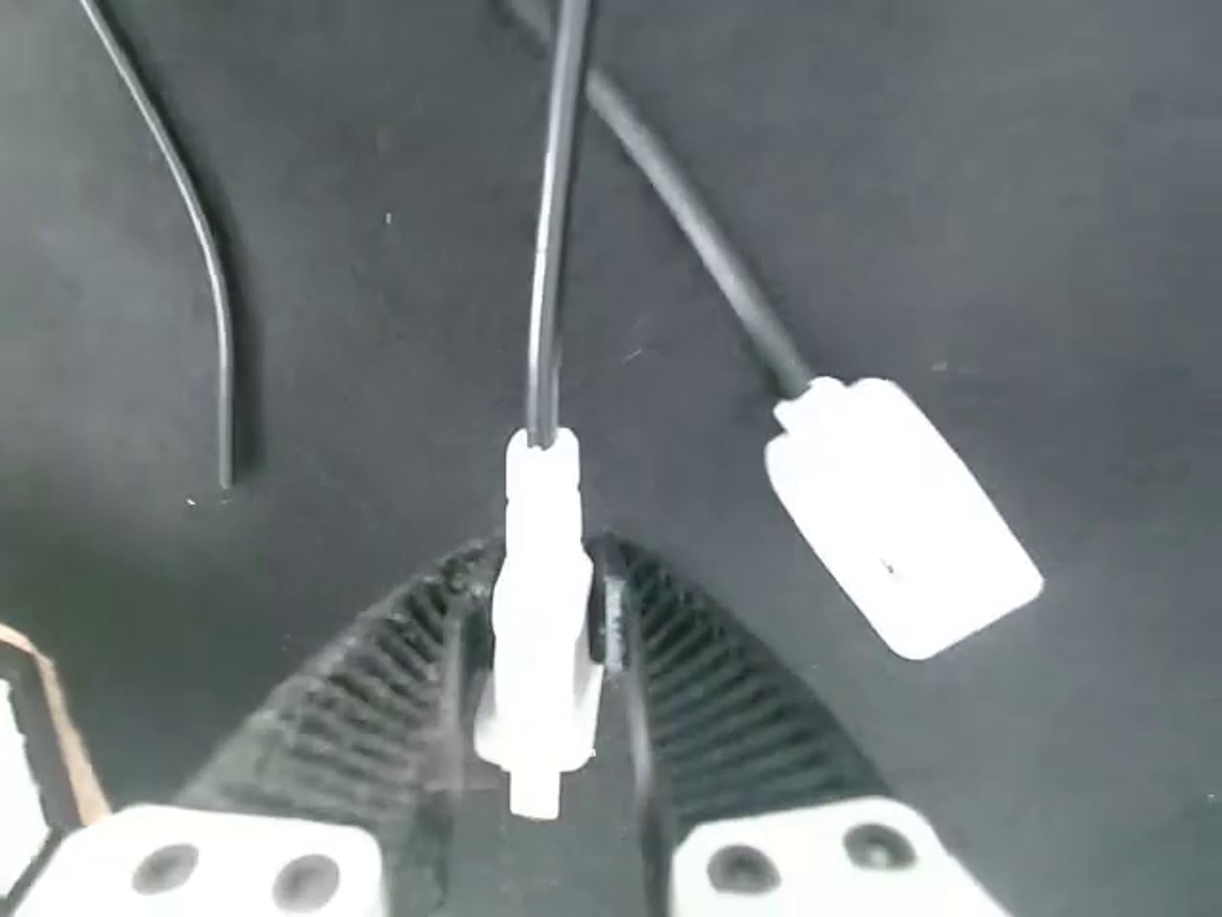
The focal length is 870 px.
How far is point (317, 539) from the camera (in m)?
0.19
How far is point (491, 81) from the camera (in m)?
0.15
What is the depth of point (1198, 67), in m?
0.14
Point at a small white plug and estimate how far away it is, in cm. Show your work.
Position in the image: (881, 495)
Opposite edges: (807, 390), (975, 630)
Apparent span = sqrt((975 - 807)**2 + (630 - 390)**2) = 293 px
Real span ~ 5.7 cm
Depth = focal length * real span / apparent span = 870 * 5.7 / 293 = 16.9 cm
